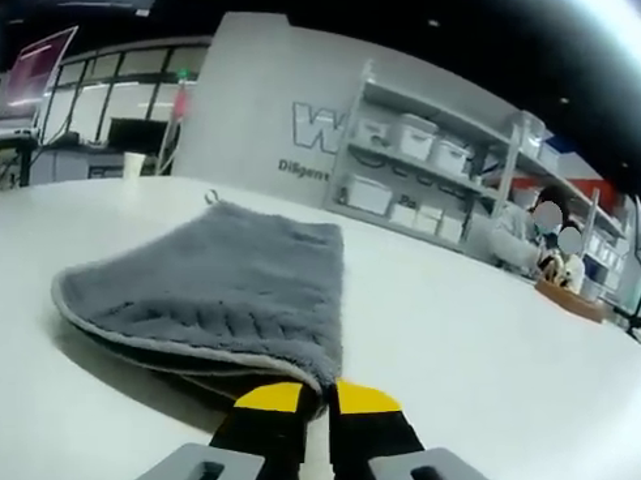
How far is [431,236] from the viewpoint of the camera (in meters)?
2.39

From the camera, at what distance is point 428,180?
2724 millimetres

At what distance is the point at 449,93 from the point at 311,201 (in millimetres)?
1998

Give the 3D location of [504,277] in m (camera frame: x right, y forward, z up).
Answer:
(0.753, 0.942, -0.140)

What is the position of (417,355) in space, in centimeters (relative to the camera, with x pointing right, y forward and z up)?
(8.9, 22.7, -10.4)

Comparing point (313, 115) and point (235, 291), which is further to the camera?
point (313, 115)

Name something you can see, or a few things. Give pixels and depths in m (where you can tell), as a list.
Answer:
- white table (478, 337): 0.299 m
- grey towel (223, 290)

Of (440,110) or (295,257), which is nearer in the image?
(295,257)

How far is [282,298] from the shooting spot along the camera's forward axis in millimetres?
212

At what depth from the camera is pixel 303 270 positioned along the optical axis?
282mm

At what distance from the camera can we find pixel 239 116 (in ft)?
8.31

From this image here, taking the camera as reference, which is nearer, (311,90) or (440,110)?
(440,110)

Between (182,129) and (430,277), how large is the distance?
110.99 inches

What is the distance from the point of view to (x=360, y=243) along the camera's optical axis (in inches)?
26.89

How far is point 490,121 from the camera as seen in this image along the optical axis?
2.56 metres

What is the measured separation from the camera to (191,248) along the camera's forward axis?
25.9 centimetres

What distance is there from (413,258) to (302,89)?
97.83 inches

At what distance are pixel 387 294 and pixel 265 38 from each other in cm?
303.7
